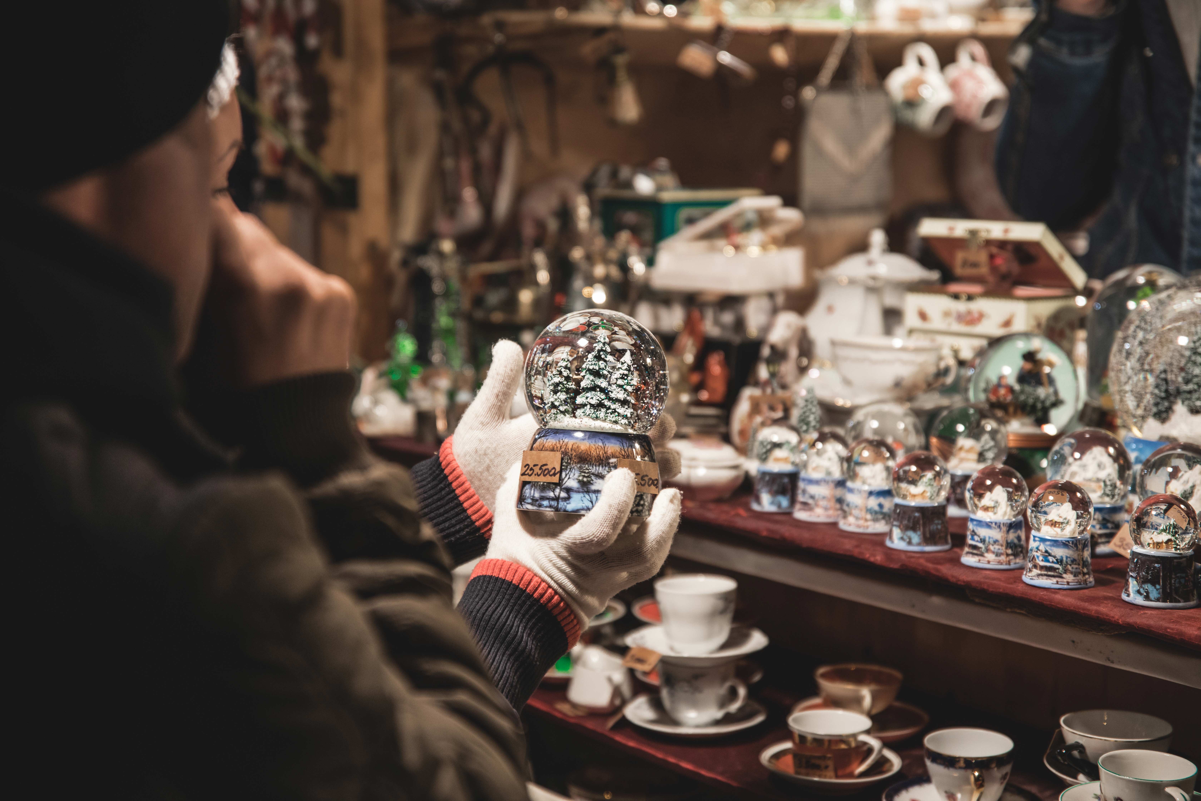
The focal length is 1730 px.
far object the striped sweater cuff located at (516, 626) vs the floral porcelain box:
The floral porcelain box
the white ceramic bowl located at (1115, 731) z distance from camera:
1.48 meters
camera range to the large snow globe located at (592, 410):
1.29 meters
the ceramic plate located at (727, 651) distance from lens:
1.68 meters
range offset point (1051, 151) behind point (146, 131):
1.21 meters
